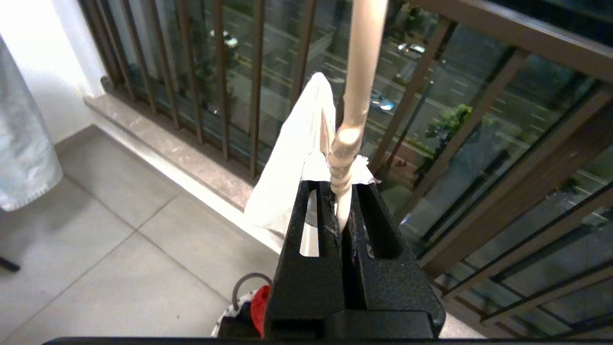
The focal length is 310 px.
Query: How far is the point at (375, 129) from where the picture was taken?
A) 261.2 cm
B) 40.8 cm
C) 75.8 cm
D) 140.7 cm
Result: C)
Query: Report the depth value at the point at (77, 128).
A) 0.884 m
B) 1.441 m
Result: B)
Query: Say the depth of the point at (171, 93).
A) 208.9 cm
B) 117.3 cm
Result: B)
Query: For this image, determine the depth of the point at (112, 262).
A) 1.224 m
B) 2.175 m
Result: A)
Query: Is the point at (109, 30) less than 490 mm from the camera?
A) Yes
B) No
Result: B)
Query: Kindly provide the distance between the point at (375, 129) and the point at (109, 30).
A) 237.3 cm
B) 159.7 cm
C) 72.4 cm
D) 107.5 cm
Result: D)
